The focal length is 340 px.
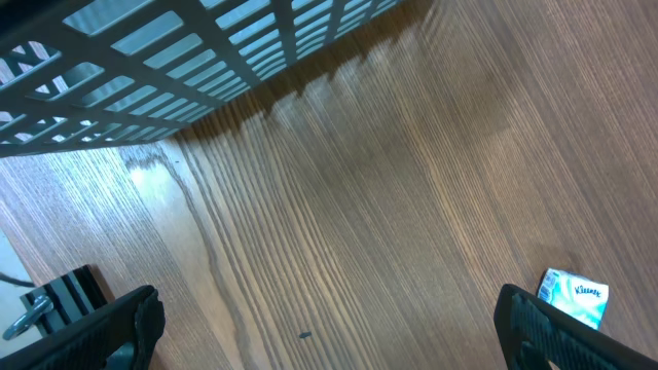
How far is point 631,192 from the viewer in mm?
350

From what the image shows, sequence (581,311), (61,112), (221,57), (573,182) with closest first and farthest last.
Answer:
(61,112)
(221,57)
(581,311)
(573,182)

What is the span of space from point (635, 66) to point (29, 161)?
0.632 m

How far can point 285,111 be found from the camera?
0.339m

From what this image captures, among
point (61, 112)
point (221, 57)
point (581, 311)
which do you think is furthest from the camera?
point (581, 311)

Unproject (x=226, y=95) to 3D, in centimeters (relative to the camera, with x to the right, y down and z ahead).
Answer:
(-8.6, -7.6, 27.7)

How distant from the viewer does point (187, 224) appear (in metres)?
0.342

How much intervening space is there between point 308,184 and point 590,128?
0.986 feet

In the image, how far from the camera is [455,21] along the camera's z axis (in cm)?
33.8

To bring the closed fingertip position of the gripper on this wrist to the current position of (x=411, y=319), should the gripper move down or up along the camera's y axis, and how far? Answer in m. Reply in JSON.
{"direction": "down", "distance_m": 0.106}

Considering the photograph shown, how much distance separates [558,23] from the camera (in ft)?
1.118

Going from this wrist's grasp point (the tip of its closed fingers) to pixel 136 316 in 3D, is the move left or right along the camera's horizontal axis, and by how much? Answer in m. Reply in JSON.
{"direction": "left", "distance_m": 0.048}

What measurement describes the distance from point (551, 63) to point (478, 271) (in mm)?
230

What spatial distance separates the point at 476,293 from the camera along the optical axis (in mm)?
351

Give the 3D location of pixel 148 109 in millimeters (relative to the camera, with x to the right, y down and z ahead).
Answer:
(-112, -47, 204)

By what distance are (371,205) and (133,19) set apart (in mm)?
268

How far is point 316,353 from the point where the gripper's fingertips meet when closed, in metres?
0.292

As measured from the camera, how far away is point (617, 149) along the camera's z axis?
34.8 cm

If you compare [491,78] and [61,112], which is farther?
[491,78]

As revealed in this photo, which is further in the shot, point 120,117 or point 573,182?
point 573,182

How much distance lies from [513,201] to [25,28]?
382mm

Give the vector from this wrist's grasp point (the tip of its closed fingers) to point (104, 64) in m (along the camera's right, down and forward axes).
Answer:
(-0.086, -0.081, 0.032)

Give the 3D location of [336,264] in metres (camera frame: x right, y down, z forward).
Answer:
(0.007, 0.081, 0.346)

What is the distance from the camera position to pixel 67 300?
32.7 cm

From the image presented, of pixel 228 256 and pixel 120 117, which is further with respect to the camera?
pixel 228 256

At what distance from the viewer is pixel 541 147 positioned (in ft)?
1.135

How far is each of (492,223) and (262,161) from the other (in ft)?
0.813
